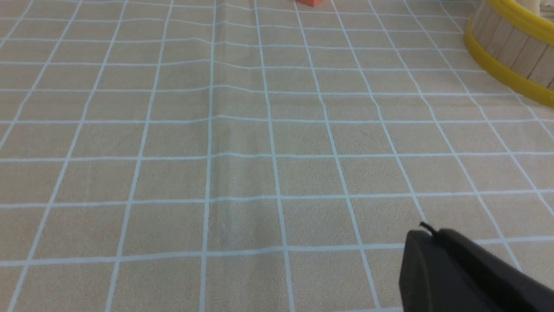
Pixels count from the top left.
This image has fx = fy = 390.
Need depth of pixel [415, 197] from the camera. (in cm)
27.3 cm.
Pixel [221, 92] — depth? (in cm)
33.5 cm.
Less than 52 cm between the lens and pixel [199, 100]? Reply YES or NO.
YES.
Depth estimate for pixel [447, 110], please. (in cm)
34.6 cm.
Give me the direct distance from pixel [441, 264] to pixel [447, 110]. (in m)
0.281 m.
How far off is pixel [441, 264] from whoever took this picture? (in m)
0.096 m.
